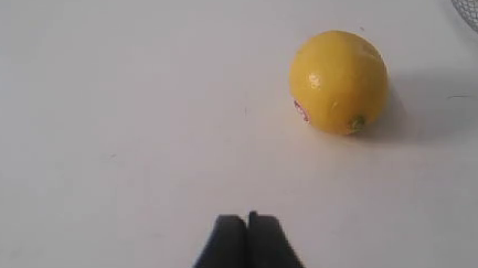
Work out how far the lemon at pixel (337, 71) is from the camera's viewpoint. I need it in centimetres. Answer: approximately 29 centimetres
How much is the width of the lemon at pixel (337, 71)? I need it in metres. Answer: approximately 0.05 metres
